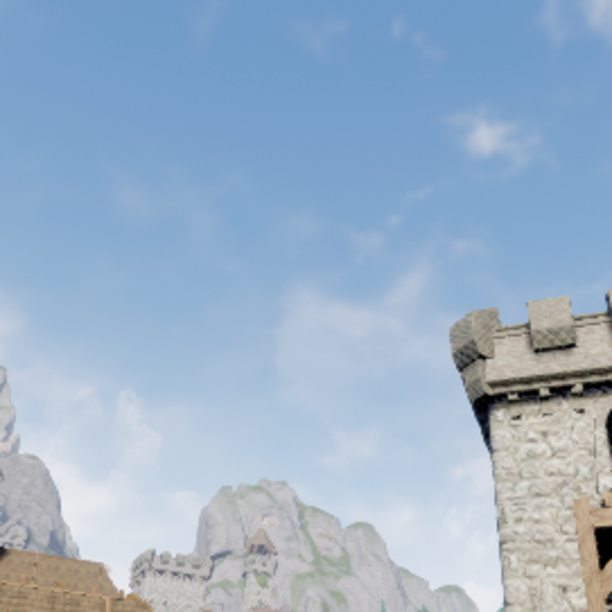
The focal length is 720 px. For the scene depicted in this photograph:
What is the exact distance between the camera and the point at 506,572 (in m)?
21.5

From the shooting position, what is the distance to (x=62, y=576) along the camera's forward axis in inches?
2489

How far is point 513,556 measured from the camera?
71.0 ft

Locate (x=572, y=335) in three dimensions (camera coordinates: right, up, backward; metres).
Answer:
(8.76, -1.17, -24.18)

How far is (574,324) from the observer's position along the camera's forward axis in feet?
81.1

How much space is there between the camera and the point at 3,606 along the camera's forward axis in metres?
23.2

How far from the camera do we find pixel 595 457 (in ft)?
73.9

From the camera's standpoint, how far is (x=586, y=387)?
23.8 m

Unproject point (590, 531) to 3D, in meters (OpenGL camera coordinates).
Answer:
(4.73, -3.85, -11.89)

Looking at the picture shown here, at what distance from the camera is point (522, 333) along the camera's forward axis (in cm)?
2519

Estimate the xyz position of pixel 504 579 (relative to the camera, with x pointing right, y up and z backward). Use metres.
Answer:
(6.03, -8.47, -21.48)

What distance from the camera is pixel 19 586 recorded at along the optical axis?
24.2 meters
